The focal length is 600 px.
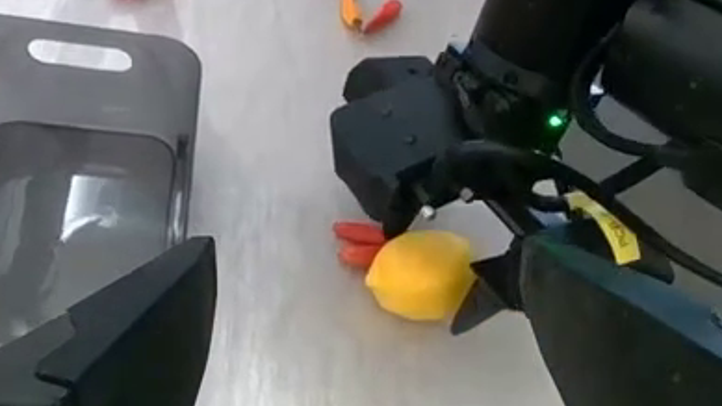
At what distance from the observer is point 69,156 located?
359 mm

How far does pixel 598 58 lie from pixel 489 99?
0.149ft

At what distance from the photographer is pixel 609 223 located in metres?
0.273

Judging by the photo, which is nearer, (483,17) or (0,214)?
(483,17)

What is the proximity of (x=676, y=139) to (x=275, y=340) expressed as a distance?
0.223m

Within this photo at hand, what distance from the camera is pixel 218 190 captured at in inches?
14.93

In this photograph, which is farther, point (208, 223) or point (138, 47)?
point (208, 223)

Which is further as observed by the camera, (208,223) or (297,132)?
(297,132)

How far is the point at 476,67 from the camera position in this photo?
263 millimetres

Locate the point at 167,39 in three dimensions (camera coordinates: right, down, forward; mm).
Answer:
(-109, -92, 327)

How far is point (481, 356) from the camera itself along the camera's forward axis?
37.2 centimetres

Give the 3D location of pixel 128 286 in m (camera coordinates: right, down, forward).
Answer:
(-0.033, 0.012, 0.082)

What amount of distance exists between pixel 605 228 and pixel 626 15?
0.316 feet

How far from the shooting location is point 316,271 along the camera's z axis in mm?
370

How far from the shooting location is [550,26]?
0.239 metres

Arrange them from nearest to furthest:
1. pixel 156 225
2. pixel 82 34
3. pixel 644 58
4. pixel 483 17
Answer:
1. pixel 644 58
2. pixel 483 17
3. pixel 82 34
4. pixel 156 225

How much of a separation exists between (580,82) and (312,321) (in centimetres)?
19.6

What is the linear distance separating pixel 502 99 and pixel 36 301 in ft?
0.844

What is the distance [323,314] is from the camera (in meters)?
0.357

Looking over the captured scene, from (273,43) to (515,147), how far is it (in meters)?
0.257

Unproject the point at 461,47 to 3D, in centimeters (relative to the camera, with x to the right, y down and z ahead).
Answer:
(4.5, -7.1, 27.6)

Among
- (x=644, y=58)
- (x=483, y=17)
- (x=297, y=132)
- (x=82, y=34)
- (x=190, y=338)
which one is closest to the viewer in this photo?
(x=190, y=338)

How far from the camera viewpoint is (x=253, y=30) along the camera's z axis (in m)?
0.464
